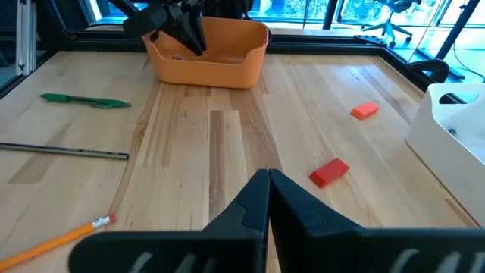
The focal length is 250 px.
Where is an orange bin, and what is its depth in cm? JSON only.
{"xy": [226, 67], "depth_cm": 39.9}
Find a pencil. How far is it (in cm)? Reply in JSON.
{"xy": [19, 258], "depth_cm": 20.3}
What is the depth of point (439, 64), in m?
0.49
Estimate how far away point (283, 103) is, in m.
0.41
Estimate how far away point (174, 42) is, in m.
0.48
